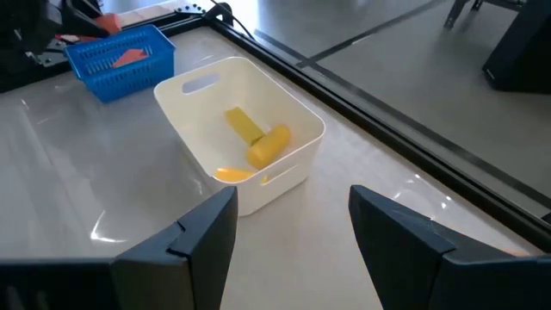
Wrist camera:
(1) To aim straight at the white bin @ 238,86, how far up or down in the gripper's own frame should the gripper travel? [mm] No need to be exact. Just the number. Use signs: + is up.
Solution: 2
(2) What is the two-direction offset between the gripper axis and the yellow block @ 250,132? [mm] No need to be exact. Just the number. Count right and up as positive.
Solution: [-44, -55]
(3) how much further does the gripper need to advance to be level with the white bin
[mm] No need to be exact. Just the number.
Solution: 330
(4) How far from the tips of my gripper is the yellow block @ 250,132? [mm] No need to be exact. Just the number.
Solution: 293
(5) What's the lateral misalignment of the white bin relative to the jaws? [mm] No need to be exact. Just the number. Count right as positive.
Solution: -64
